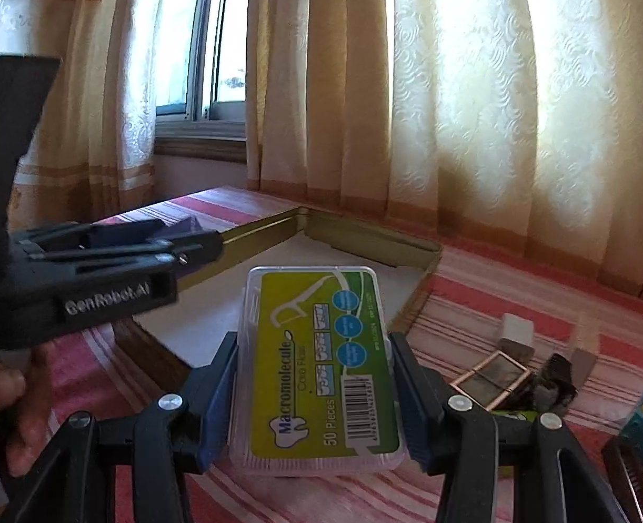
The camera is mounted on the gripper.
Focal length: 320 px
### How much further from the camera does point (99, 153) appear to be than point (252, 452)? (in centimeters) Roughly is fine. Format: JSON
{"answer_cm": 77}

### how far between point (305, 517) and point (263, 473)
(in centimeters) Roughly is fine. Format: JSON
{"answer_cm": 9}

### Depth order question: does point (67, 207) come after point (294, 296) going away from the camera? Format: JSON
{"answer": true}

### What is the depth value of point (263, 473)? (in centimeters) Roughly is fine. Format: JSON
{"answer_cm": 7}

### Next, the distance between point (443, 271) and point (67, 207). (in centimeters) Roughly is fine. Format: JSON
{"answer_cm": 118}

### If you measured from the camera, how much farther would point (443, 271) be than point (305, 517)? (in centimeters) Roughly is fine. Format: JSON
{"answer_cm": 28}

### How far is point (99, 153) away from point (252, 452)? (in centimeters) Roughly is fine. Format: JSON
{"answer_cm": 114}

